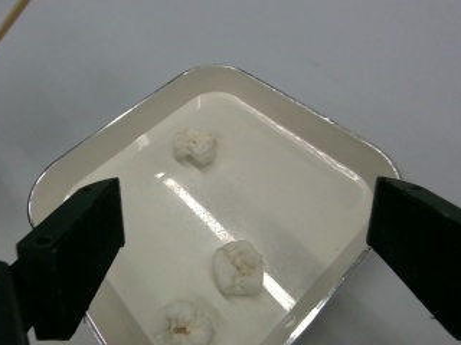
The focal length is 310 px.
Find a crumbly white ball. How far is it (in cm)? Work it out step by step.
Pixel: (236, 258)
Opposite edges: (238, 242), (238, 295)
Size in pixels = 295 - 242 = 53 px
Actual size ≈ 2.3 cm
Distance = focal length × actual size / size in pixels = 310 × 2.3 / 53 = 13.5 cm
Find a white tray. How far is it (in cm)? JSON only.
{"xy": [280, 196], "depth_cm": 16.4}
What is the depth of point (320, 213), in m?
0.156
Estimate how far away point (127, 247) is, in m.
0.159
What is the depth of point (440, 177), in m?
0.161
